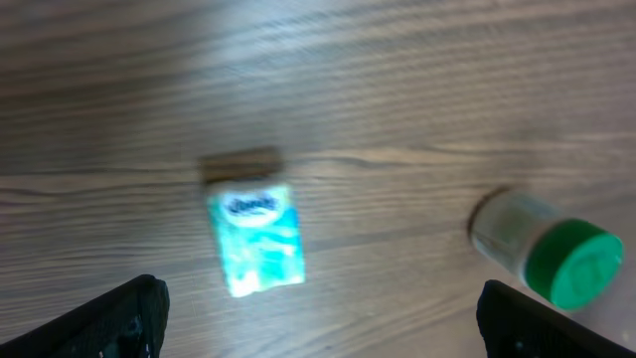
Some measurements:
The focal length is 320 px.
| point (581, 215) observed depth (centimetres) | 34.8 |
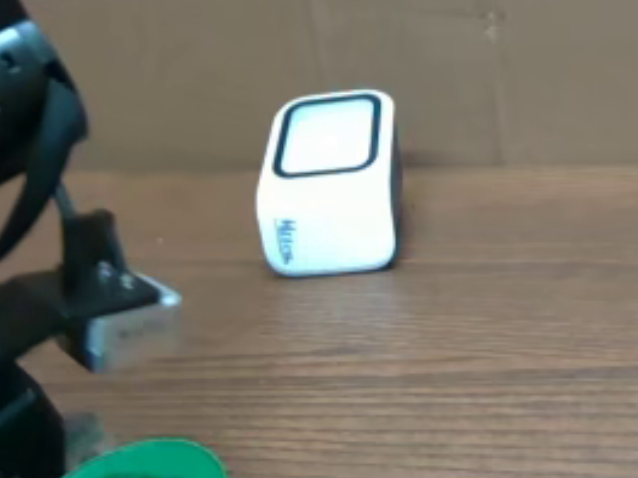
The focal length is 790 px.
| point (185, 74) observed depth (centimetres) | 73.0 |
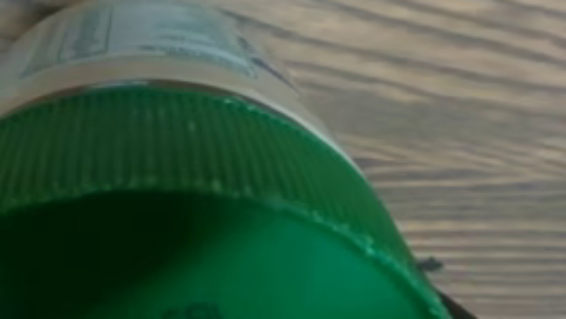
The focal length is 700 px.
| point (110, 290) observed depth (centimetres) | 6.1 |
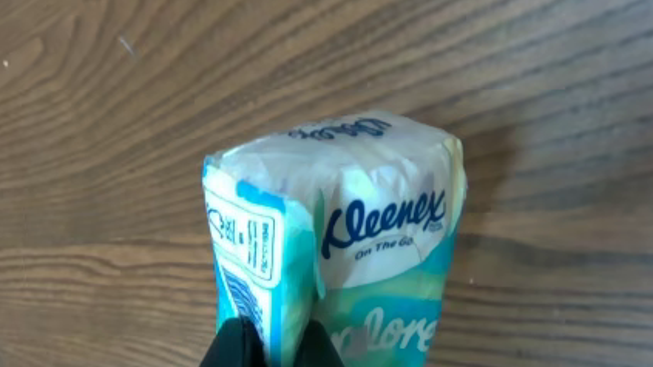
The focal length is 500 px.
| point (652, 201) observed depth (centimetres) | 13.4 |
